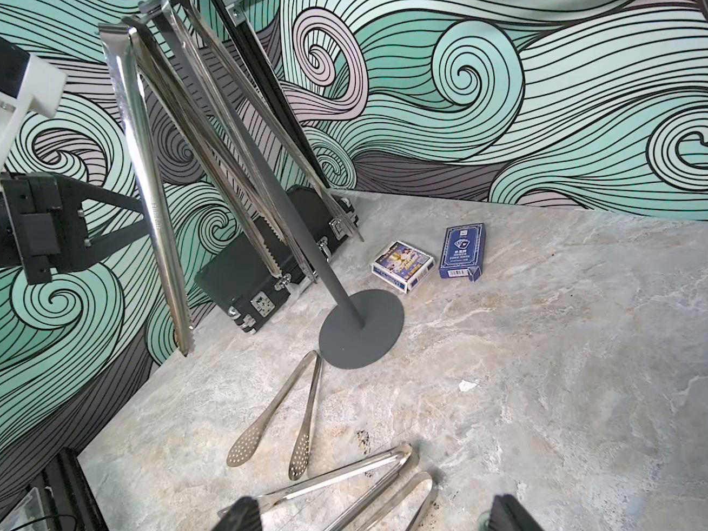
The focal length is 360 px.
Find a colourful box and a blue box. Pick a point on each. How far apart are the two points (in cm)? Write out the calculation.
Colourful box: pixel (402, 263), depth ≈ 60.5 cm
Blue box: pixel (463, 238), depth ≈ 58.8 cm
Gap in the image plane ≈ 10.3 cm
Depth gap = 60.5 - 58.8 = 1.7 cm
Straight-line distance = √(gap in the image plane² + depth gap²) = √(10.3² + 1.7²) = 10.4 cm
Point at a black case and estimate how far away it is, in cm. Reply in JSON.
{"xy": [236, 280], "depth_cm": 67.9}
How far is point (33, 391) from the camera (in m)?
0.634
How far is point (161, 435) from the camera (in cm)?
60.5
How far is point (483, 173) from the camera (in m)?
0.630
